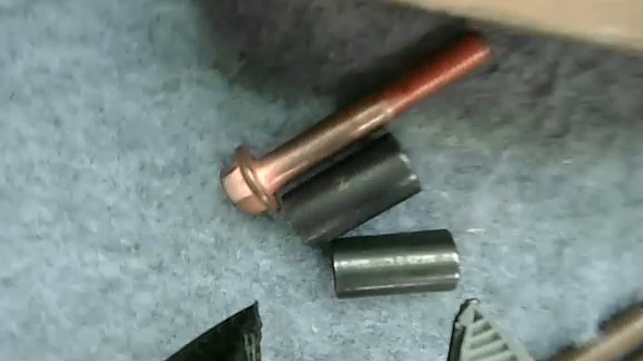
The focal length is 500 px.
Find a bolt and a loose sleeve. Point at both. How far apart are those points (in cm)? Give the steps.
Bolt: pixel (359, 122), depth ≈ 12.9 cm
Loose sleeve: pixel (394, 263), depth ≈ 14.1 cm
Difference in the image plane ≈ 3.8 cm
Depth difference = 14.1 - 12.9 = 1.2 cm
Total distance = sqrt(difference in the image plane^2 + depth difference^2) = sqrt(3.8^2 + 1.2^2) = 4.0 cm
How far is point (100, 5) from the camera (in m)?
0.13
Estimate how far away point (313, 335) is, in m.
0.17
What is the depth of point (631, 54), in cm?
12.4
